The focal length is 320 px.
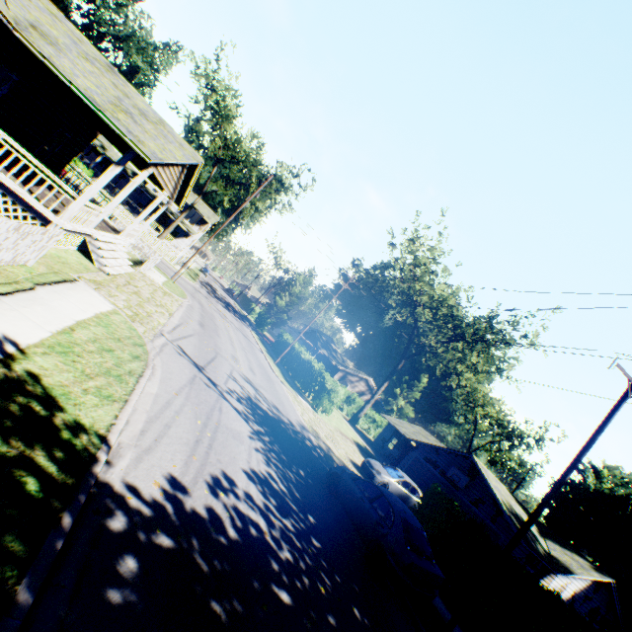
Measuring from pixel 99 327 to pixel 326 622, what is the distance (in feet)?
27.3

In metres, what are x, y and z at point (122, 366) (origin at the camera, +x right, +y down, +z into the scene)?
(-4.62, 1.22, 7.55)

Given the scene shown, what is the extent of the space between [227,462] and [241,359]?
41.6 feet

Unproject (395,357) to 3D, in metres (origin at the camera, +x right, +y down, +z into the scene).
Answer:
(17.25, 9.11, 68.56)

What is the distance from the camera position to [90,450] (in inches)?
185

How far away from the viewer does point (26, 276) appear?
7781mm

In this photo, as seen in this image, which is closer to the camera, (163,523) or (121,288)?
(163,523)

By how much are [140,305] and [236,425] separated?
6737 millimetres

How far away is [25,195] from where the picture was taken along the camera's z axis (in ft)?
31.4

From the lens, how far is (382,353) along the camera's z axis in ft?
230

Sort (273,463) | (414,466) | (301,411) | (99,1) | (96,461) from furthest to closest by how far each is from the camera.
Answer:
1. (99,1)
2. (414,466)
3. (301,411)
4. (273,463)
5. (96,461)

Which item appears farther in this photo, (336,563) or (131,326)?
(131,326)

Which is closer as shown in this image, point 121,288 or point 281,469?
point 281,469

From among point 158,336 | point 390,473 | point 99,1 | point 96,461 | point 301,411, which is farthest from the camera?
point 99,1

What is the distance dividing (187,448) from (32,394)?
3.13m

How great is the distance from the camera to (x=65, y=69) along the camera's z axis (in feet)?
30.8

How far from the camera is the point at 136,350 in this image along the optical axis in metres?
8.97

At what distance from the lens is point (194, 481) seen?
20.2ft

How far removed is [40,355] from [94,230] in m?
9.50

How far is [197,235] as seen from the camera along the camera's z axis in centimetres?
5369

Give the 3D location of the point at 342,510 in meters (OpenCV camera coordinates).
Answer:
(0.92, 6.86, 11.16)

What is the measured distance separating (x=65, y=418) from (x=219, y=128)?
44188mm

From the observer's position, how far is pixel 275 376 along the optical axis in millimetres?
24828
